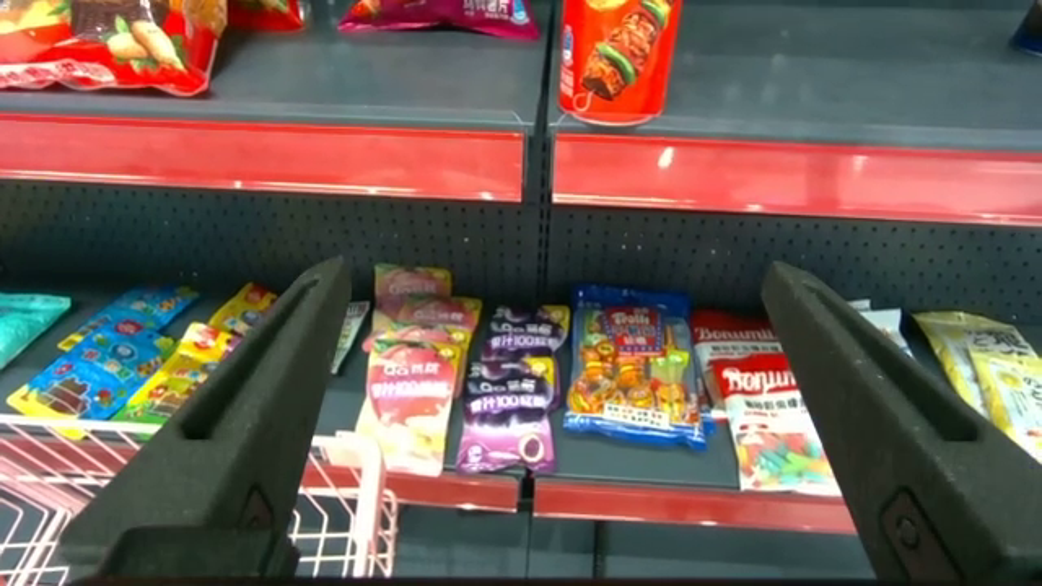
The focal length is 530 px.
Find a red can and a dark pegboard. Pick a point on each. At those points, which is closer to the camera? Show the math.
Red can: at (621, 31), depth ≈ 27.2 cm
Dark pegboard: at (914, 266), depth ≈ 72.4 cm
Comparison: 27.2 < 72.4
Closer to the camera: red can
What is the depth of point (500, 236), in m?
0.720
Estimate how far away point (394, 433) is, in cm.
60.3
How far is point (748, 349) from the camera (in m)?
0.681
